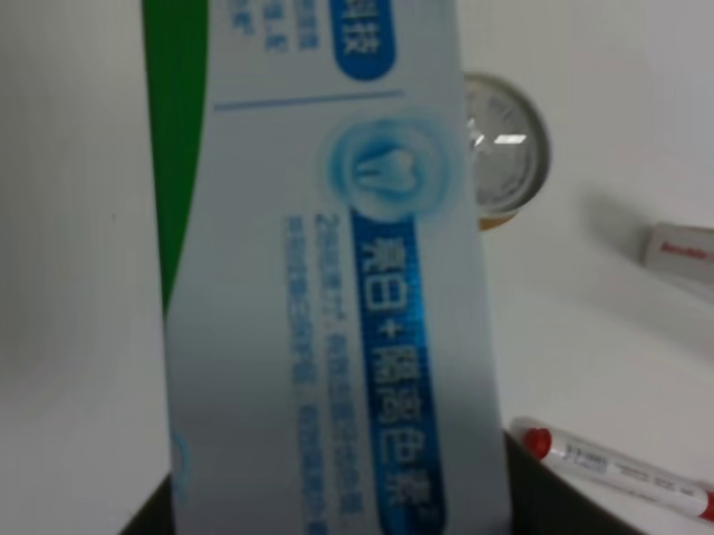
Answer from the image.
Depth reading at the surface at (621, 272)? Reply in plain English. Measured from the camera, the surface at (621, 272) is 15.5 in away.
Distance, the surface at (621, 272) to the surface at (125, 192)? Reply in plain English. The surface at (125, 192) lies at a distance from the surface at (621, 272) of about 10.8 in.
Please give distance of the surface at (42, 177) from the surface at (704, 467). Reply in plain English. The estimated distance from the surface at (704, 467) to the surface at (42, 177) is 14.7 in.
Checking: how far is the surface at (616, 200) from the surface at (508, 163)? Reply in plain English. A straight line from the surface at (616, 200) to the surface at (508, 163) would be 6.1 in long.
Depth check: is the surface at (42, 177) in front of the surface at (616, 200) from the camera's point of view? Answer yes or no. Yes
